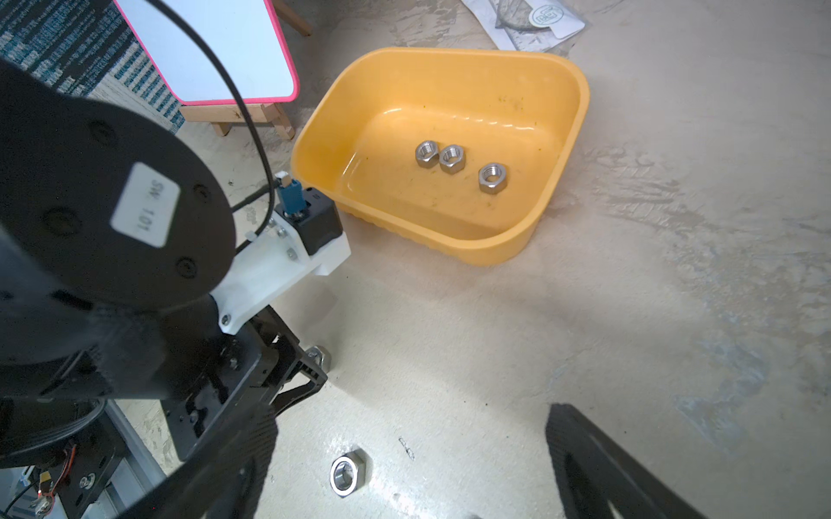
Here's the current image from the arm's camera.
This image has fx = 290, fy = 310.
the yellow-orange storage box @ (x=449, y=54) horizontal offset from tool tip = right 32 mm
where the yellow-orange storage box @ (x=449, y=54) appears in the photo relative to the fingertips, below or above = above
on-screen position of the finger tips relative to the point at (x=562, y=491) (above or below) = above
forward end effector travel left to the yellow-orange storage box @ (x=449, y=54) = 253 mm
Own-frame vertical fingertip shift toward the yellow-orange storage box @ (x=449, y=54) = up
